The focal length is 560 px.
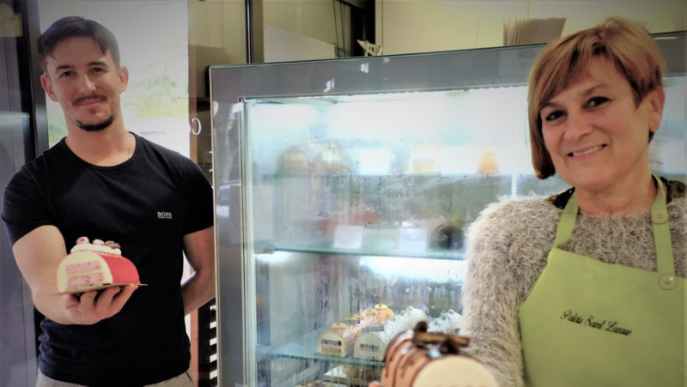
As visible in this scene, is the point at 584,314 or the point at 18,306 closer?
the point at 584,314

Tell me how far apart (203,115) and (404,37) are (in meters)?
0.90

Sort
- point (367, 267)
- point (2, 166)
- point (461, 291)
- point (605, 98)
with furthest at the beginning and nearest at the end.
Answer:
point (2, 166) → point (367, 267) → point (461, 291) → point (605, 98)

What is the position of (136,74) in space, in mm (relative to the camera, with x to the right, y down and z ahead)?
(-669, -385, 1806)

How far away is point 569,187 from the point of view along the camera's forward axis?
3.67 feet

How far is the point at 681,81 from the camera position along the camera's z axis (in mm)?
1087

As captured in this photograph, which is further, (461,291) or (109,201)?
(109,201)

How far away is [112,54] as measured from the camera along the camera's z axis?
5.50 feet

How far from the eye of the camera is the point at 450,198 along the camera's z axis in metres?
1.38

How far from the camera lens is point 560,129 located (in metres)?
1.08

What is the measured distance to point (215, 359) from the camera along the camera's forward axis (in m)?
2.05

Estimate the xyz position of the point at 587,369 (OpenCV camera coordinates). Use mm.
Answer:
(457, 329, 1046)

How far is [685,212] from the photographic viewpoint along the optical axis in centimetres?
104

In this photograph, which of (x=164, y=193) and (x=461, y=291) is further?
(x=164, y=193)

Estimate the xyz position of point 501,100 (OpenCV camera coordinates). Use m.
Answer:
(0.36, -0.21, 1.29)

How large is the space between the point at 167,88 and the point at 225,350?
89cm

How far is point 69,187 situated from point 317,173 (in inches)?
27.3

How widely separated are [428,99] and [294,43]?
3.59 ft

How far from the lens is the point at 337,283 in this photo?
165cm

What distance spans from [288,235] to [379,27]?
1.10 m

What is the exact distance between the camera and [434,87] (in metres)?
1.35

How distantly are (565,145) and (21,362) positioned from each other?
1.87m

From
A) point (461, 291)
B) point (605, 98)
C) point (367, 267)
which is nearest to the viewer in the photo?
point (605, 98)
